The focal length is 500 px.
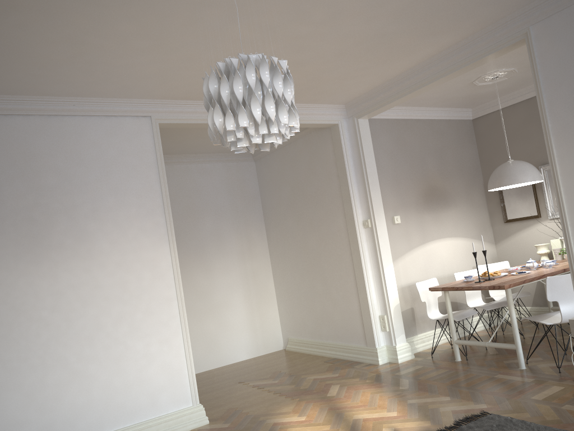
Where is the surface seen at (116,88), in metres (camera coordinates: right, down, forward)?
(-1.33, -1.05, 3.89)

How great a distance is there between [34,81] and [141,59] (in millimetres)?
791

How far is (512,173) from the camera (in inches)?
195

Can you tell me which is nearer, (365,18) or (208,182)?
(365,18)

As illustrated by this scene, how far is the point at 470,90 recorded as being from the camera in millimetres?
5572

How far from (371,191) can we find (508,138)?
217 centimetres

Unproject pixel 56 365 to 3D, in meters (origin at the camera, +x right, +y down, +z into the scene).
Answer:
(-1.71, 1.06, 3.69)

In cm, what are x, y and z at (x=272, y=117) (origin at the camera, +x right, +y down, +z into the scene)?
(-5, -38, 177)

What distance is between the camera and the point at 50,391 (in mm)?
3650

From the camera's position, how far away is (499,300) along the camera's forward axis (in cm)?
572

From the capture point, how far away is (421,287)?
530 cm

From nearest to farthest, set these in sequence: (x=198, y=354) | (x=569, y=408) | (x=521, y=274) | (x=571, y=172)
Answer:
(x=569, y=408) < (x=571, y=172) < (x=521, y=274) < (x=198, y=354)

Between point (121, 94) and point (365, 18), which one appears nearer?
point (365, 18)

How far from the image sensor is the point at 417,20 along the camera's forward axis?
3517mm

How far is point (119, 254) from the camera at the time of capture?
13.2 feet

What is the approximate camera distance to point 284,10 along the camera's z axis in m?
3.06

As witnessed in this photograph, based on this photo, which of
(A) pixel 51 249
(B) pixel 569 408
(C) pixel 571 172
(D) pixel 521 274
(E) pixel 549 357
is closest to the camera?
(B) pixel 569 408

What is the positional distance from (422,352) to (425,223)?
1.50 meters

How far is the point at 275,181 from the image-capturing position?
667cm

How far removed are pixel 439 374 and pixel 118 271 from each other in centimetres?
297

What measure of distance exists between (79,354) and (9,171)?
1.47 meters

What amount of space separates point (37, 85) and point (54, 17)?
101cm

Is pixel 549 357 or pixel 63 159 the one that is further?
pixel 549 357
